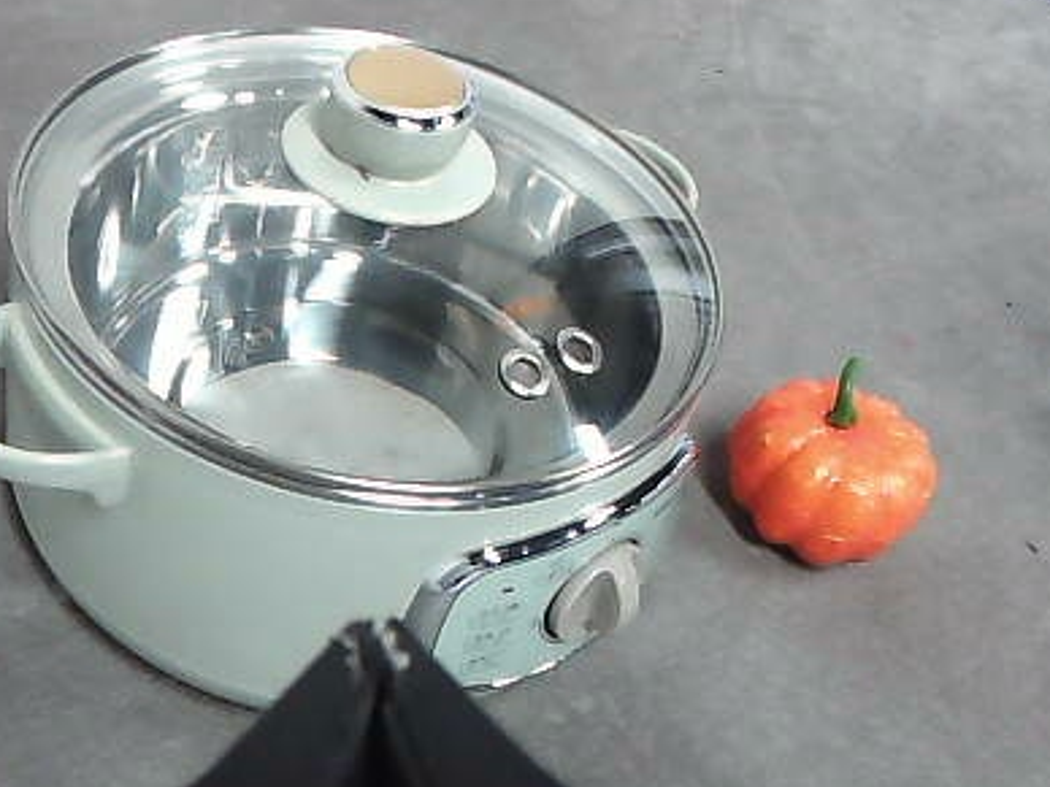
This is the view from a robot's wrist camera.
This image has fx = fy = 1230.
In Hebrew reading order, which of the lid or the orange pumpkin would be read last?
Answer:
the lid
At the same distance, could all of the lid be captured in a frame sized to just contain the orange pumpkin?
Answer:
no
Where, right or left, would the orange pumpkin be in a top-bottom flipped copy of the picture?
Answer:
right
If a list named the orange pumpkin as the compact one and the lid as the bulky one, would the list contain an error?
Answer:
no
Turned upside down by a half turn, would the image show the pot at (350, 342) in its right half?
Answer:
yes
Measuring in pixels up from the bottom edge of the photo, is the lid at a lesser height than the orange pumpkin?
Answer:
no
